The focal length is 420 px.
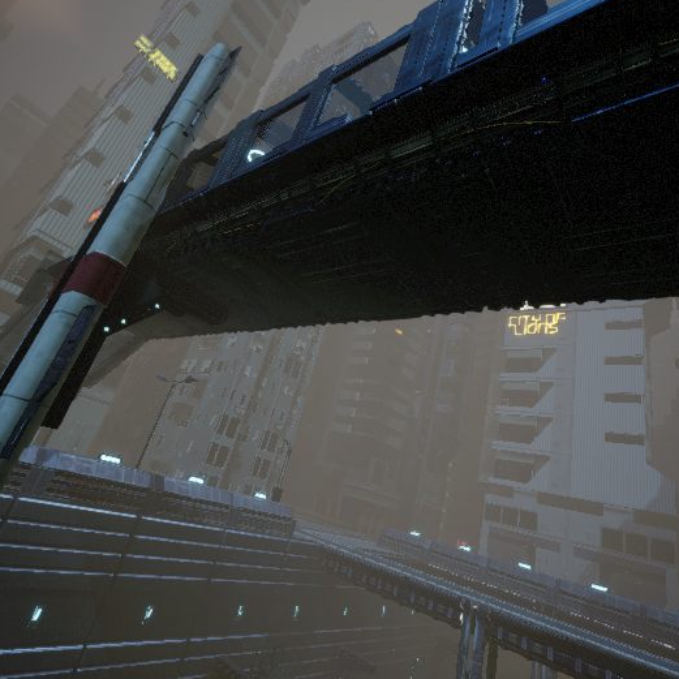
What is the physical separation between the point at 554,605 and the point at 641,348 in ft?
143

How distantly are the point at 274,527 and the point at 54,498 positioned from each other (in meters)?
14.9

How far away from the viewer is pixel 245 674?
83.7 feet

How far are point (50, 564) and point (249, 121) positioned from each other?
2203 cm

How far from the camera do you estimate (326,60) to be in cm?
7012

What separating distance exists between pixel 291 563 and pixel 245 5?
205 feet

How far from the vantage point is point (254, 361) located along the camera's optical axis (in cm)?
4719

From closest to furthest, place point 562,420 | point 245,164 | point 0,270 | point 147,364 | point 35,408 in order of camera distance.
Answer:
point 35,408, point 245,164, point 0,270, point 147,364, point 562,420

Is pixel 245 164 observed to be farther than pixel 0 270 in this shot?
No

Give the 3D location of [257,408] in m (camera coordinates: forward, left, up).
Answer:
(49.15, 9.46, -7.95)

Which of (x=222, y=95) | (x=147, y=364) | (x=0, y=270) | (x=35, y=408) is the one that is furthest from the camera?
(x=147, y=364)

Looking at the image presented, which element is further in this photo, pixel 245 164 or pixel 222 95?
pixel 222 95

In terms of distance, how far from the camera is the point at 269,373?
50563mm

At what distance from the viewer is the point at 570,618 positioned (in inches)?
1341

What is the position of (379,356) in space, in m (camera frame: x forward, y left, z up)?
(70.71, -6.96, -2.78)

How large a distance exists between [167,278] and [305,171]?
20.3 ft

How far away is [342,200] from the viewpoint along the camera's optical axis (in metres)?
7.44

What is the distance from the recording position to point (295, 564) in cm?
3198

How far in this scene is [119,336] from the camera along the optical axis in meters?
22.2

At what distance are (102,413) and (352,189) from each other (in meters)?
41.2

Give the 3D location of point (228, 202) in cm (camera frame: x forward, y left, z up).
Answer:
(982, 260, 324)

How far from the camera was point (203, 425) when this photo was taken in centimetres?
4443

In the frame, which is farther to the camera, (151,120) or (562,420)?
(562,420)
